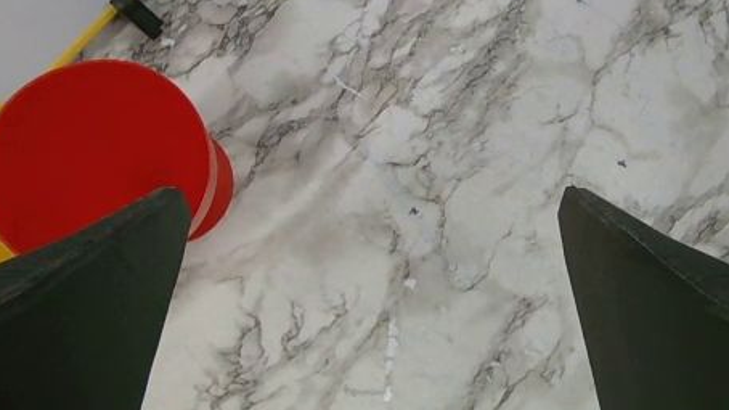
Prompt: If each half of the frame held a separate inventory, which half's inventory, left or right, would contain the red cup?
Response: left

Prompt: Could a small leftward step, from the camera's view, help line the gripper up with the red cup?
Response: yes

